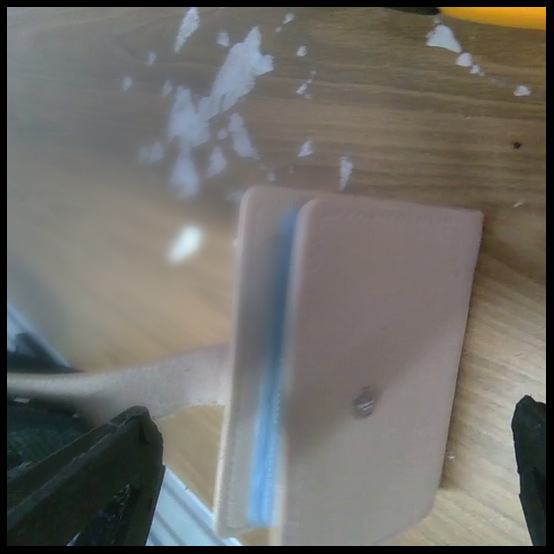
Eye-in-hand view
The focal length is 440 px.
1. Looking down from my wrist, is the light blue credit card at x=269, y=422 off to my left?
yes
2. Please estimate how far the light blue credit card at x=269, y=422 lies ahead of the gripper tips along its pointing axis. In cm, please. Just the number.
1.2
